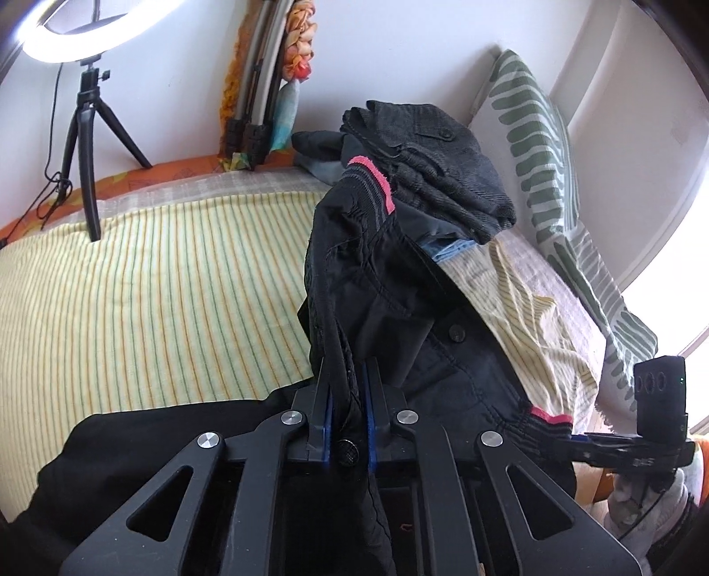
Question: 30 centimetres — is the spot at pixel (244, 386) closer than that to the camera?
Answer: Yes.

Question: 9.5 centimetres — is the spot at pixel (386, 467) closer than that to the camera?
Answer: Yes.

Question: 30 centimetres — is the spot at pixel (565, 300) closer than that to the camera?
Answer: No.

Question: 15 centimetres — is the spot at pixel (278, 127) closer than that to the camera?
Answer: No.

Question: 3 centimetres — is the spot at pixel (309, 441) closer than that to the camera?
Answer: No.

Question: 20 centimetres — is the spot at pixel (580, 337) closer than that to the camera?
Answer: No.

